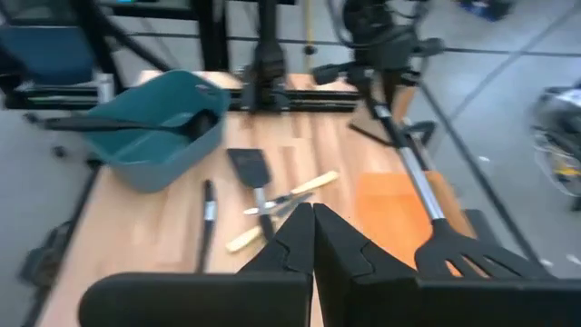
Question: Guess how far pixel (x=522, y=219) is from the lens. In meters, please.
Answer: About 1.698 meters.

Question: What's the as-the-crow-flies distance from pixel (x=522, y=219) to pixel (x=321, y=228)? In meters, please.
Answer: About 2.127 meters.

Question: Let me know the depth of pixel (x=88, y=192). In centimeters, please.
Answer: About 59.7 centimeters.

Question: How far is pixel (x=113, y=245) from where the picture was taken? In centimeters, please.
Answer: About 52.8 centimeters.

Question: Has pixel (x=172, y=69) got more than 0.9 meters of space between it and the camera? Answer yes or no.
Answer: No.

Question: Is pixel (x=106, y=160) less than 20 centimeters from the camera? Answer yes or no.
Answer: No.

